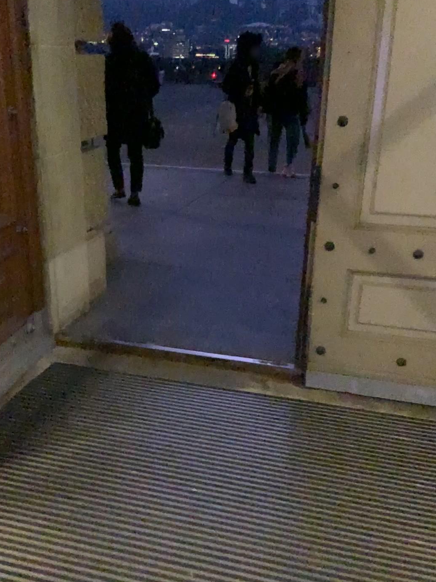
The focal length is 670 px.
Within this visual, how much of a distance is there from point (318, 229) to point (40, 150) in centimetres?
141

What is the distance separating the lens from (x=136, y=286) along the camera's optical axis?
4.42m

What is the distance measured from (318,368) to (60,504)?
1.43 meters

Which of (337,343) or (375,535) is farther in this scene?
(337,343)

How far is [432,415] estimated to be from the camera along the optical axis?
300 cm

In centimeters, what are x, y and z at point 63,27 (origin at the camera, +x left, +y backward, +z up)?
(78, -343, 133)

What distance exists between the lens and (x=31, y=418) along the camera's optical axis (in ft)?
9.35

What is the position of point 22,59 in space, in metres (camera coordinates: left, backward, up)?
(0.88, -3.04, 1.04)

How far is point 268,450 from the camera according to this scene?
8.84ft

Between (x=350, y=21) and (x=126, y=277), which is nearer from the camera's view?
(x=350, y=21)

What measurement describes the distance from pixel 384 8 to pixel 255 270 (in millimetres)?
2349

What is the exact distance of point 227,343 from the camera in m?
3.58

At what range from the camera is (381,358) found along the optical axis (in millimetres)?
3126

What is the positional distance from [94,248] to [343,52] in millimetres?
1952

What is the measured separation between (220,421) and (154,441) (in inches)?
12.6

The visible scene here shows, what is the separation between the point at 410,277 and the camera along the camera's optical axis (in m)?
2.97

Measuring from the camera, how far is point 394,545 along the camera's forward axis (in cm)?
218

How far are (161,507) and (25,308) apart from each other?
4.61 feet

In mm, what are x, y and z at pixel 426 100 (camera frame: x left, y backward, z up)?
(-826, -2734, 758)

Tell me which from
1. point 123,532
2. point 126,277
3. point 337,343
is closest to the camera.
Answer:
point 123,532

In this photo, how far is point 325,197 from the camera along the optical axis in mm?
2969

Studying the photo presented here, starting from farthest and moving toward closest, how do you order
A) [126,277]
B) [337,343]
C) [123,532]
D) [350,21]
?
[126,277] > [337,343] > [350,21] > [123,532]
